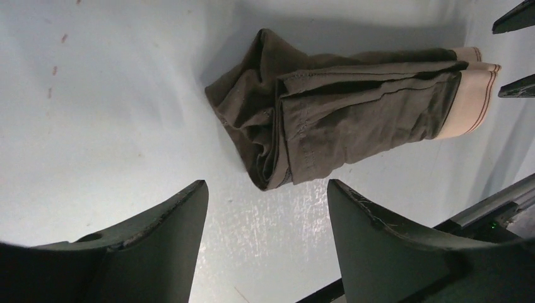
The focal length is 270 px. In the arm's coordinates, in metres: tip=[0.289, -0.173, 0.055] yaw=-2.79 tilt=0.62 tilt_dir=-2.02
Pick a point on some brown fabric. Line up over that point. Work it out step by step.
Brown fabric: at (315, 112)
Going straight down, the gripper lands at: (236, 154)
Error right in the image ≈ 0.041 m
Error up in the image ≈ 0.032 m
Image right, in the arm's axes = (cos(yaw), sin(yaw)) = (cos(-2.79), sin(-2.79)) = (-0.939, -0.344)
Image up, in the arm's axes = (-sin(yaw), cos(yaw)) = (0.344, -0.939)
Move = error right * image right + error up * image up = 0.041 * (-0.939, -0.344) + 0.032 * (0.344, -0.939) = (-0.027, -0.044) m
Goal = tip + move = (0.289, -0.173) + (-0.027, -0.044) = (0.262, -0.217) m
Distance to move = sqrt((-0.027)^2 + (-0.044)^2) = 0.052 m
Lined up to begin with (within 0.02 m)? 0.052 >= 0.02, so no
